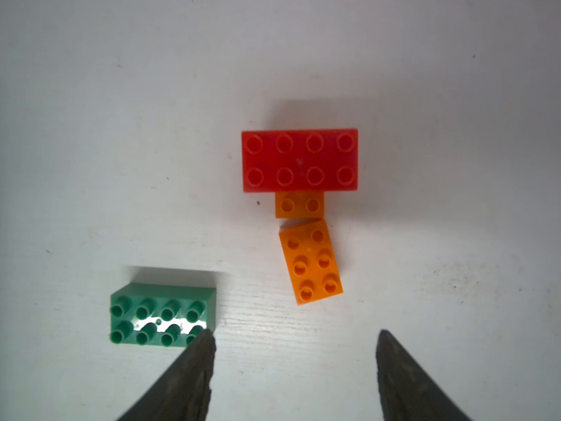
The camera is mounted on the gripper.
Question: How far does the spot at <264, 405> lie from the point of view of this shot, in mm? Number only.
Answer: 186

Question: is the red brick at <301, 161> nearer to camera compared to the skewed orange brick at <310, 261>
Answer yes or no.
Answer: Yes

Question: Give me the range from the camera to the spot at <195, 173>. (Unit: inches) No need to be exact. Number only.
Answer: 7

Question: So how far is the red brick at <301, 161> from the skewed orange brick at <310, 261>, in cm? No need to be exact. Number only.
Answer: 6

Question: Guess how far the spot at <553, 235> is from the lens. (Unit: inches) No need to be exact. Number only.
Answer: 7

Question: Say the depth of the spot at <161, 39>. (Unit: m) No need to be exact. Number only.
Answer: 0.17

